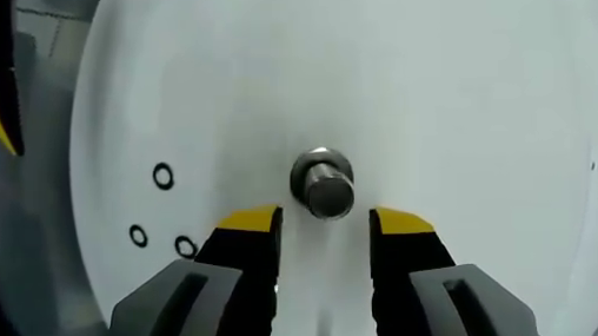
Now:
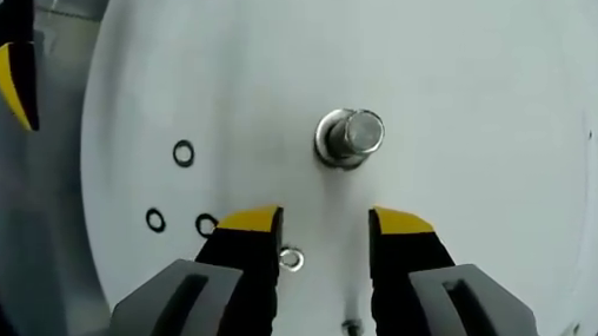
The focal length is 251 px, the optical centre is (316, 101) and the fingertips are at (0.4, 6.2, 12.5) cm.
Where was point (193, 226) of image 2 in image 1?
[173, 246]
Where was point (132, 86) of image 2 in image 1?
[119, 93]
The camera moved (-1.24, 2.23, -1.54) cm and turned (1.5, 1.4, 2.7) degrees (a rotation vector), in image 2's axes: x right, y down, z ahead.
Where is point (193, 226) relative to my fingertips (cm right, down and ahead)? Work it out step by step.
Same point in image 1: (173, 246)
Lens distortion: too large to triangulate
Depth by eye ~ 14.3 cm
Right of the camera ~ -8.5 cm
Down from the camera ~ 8.7 cm
Offset = (right, down, depth) - fingertips = (-8.5, 8.7, 14.3) - (0.4, 6.2, 12.5) = (-8.9, 2.5, 1.8) cm
If I closed now, would that point be between the fingertips? no
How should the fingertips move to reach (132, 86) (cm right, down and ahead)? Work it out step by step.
Same point in image 1: (119, 93)
Lens distortion: too large to triangulate
Depth by eye ~ 16.3 cm
Right of the camera ~ -14.9 cm
Down from the camera ~ -1.2 cm
Offset = (right, down, depth) - fingertips = (-14.9, -1.2, 16.3) - (0.4, 6.2, 12.5) = (-15.3, -7.4, 3.8) cm
If I closed now, would that point be between the fingertips? no
